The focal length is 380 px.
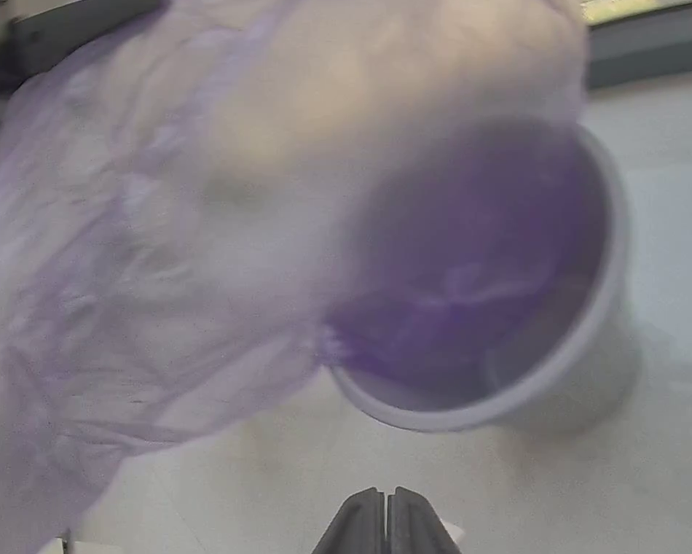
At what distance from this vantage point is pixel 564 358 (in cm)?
13.8

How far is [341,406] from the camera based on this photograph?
55.5 centimetres

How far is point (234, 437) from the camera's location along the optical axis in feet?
2.44

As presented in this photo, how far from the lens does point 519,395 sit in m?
0.15

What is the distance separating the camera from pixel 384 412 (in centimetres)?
20.4
